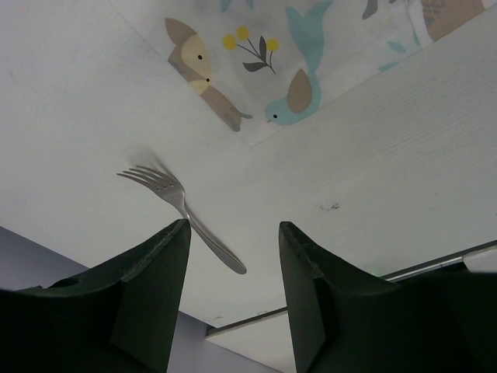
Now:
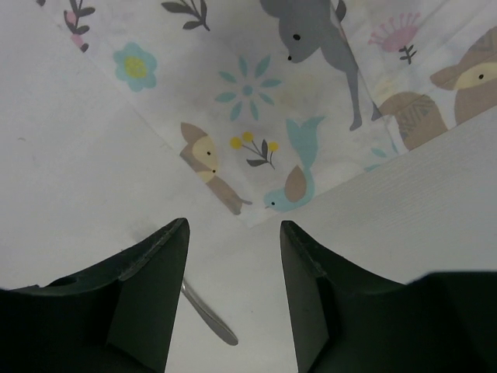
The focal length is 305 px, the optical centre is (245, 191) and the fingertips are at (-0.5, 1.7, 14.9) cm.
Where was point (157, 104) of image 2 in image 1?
out of view
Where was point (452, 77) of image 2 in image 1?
out of view
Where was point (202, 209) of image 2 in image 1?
[199, 127]
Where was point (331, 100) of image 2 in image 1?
out of view
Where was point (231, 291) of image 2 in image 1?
[236, 219]
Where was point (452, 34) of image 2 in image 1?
out of view
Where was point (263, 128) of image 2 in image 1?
[260, 20]
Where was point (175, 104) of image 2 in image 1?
out of view
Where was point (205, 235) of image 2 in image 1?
[205, 157]
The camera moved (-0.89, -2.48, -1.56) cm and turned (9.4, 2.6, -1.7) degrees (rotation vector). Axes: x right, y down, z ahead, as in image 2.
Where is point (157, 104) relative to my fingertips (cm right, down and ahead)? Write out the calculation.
In image 1: out of view, so can't triangulate
Estimated depth ≈ 18.8 cm
Right of the camera = (x - centre x) × depth / focal length = (157 - 245) × 18.8 / 305 = -5.4 cm
Down from the camera = (y - centre y) × depth / focal length = (104 - 191) × 18.8 / 305 = -5.4 cm
From the fingertips = (right, down, depth) - fingertips = (-5.4, -5.4, 18.8) - (-0.5, 1.7, 14.9) = (-4.9, -7.1, 3.9) cm
Between the fingers? no
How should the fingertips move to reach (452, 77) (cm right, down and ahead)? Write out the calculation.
In image 1: out of view, so can't triangulate
Estimated depth ≈ 17.2 cm
Right of the camera ≈ 11.9 cm
Down from the camera ≈ -6.5 cm
From the fingertips = (right, down, depth) - fingertips = (11.9, -6.5, 17.2) - (-0.5, 1.7, 14.9) = (12.4, -8.2, 2.3) cm
Between the fingers? no
